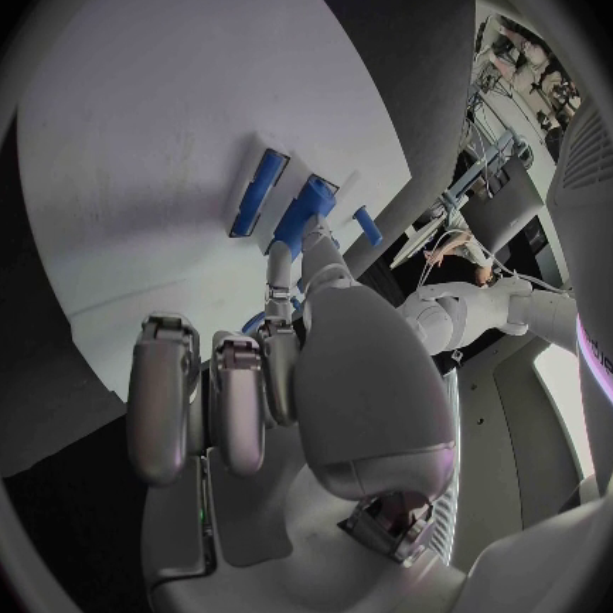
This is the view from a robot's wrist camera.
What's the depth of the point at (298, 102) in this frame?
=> 8.4 cm
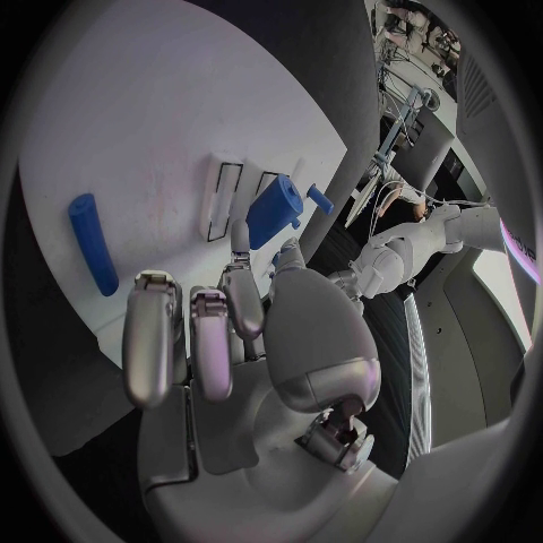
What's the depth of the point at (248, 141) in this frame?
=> 10.0 cm
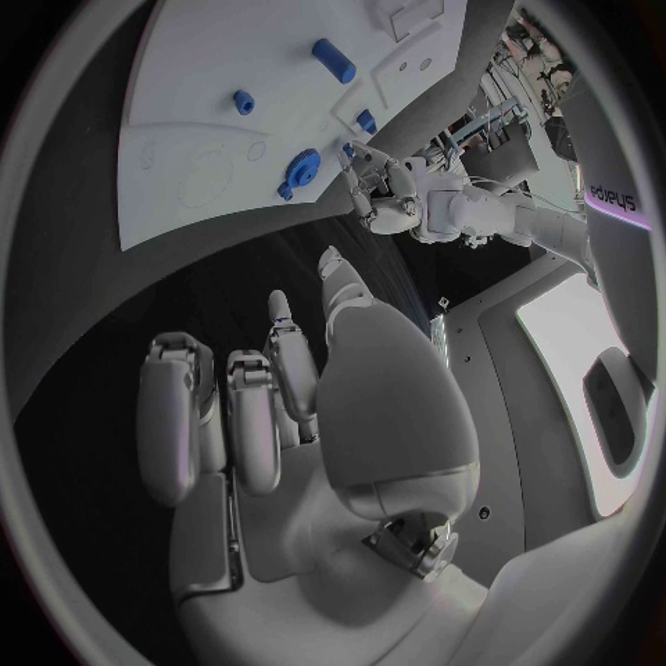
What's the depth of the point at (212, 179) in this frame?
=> 15.3 cm
